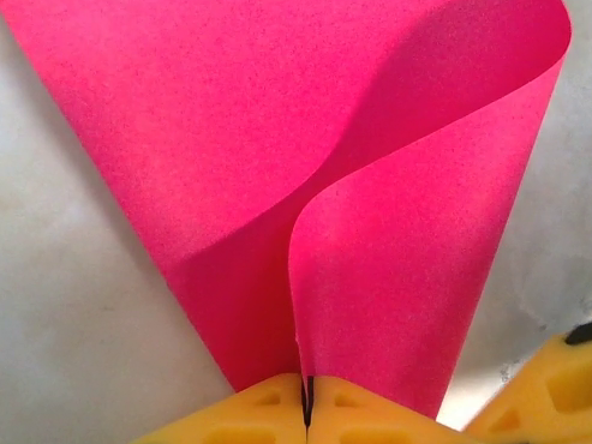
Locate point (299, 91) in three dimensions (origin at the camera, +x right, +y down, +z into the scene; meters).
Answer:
(0.001, -0.024, 0.086)

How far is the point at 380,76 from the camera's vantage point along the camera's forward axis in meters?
0.093

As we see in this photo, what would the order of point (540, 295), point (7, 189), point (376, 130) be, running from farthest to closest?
point (540, 295)
point (376, 130)
point (7, 189)

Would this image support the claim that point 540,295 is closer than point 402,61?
No

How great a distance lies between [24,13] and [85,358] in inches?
2.02

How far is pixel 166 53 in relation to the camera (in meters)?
0.074

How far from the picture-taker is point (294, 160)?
8.7cm

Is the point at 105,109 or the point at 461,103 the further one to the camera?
the point at 461,103

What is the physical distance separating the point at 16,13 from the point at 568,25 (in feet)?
0.398

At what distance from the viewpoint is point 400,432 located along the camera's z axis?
7.0 centimetres

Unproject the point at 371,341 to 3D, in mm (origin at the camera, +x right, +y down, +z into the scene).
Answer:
(16, 25, 99)

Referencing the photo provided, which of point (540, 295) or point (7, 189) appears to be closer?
point (7, 189)

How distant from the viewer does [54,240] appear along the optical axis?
0.071 metres

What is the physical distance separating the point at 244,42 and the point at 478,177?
6.2 cm

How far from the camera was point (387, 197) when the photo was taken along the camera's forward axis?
0.317 ft

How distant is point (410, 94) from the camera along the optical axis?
3.82 inches

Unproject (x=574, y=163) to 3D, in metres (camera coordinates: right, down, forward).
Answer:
(0.077, -0.016, 0.128)

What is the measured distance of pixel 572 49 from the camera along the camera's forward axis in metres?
0.122

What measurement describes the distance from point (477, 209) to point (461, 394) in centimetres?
4.8

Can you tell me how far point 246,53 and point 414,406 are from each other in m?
0.084

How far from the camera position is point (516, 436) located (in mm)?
81

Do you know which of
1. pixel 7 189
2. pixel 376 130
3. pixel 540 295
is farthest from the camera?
pixel 540 295

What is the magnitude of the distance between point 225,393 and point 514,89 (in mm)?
94
